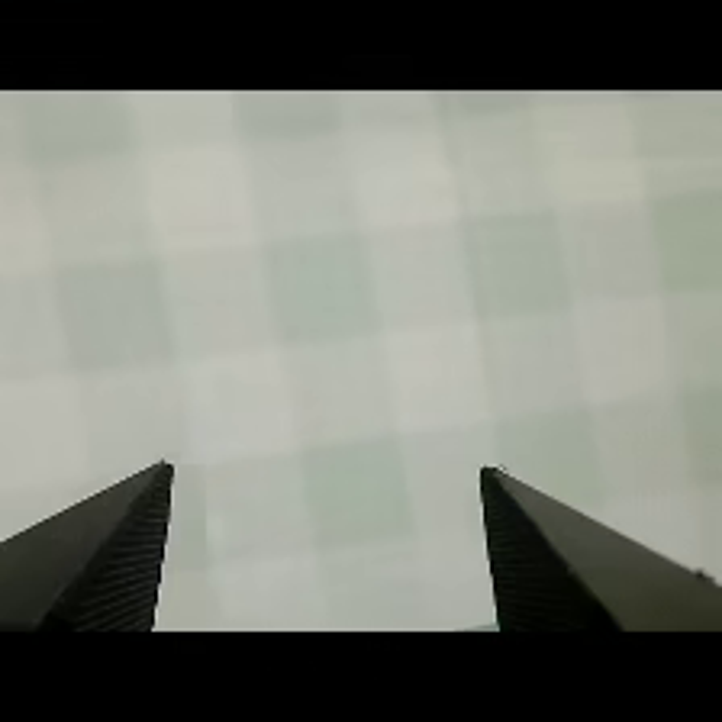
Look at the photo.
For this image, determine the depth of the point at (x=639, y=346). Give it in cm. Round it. 32
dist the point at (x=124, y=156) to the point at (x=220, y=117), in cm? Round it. 4
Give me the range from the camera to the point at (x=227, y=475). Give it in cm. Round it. 30
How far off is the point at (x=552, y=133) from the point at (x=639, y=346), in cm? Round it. 9
